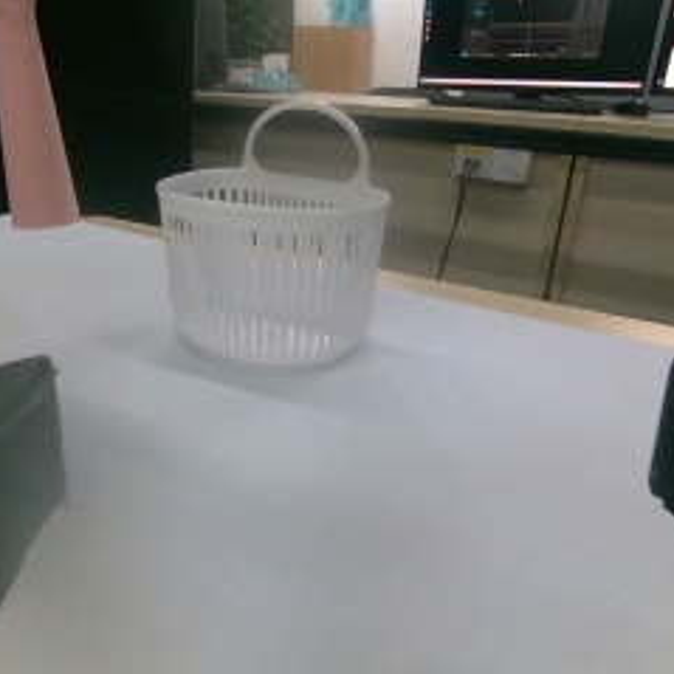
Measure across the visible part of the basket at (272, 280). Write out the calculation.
Actual size ≈ 13.0 cm
Edges: (164, 249), (385, 221)
Size in pixels = sqrt((385 - 164)^2 + (249 - 221)^2) = 223 px
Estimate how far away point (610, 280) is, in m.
1.429
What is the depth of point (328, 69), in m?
2.233
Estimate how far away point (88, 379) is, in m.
0.336
